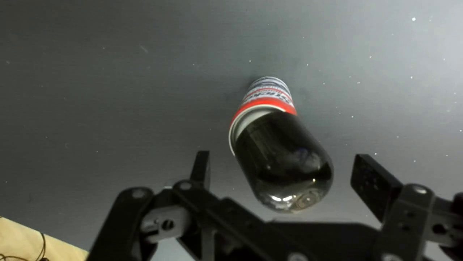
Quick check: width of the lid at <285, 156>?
about 4.7cm

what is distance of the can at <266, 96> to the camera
about 20.4cm

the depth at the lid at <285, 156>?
about 14.4cm

